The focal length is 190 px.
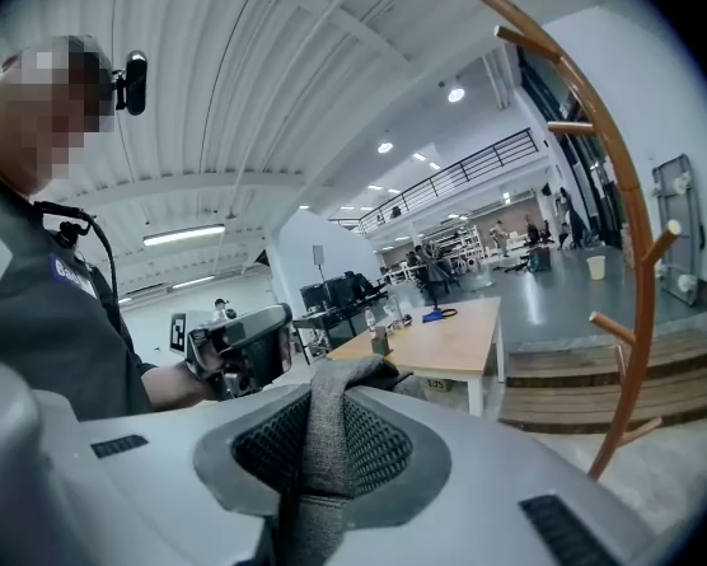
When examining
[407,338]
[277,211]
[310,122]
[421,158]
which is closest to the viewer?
[407,338]

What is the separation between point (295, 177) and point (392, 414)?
296.1 centimetres

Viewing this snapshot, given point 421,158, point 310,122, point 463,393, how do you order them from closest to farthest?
1. point 463,393
2. point 310,122
3. point 421,158

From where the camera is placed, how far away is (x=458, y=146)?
15.278 feet

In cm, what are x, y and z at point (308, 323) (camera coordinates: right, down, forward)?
(-69.0, 62.6, 284.1)

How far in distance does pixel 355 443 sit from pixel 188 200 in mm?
3034

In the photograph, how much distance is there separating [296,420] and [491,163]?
663.9 centimetres

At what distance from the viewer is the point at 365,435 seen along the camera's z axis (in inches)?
2.87

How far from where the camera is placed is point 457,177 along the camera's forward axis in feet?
16.450

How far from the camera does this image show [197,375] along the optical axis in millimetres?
185

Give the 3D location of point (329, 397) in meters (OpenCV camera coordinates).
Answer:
(-0.011, 0.061, 0.091)

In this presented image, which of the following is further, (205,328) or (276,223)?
(276,223)

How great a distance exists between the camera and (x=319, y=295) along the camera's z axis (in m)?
3.907

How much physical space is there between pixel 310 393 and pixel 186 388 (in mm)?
235

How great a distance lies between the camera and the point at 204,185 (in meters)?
1.620

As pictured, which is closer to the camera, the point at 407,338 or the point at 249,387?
the point at 249,387

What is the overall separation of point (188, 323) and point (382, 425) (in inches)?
10.33

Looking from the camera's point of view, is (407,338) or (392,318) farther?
(392,318)

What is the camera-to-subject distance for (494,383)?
136.9cm

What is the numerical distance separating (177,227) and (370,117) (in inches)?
120.92

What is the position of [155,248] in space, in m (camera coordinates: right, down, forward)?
(-3.410, -0.667, 2.327)

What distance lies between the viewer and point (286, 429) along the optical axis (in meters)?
0.070

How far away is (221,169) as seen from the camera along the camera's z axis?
5.671 ft
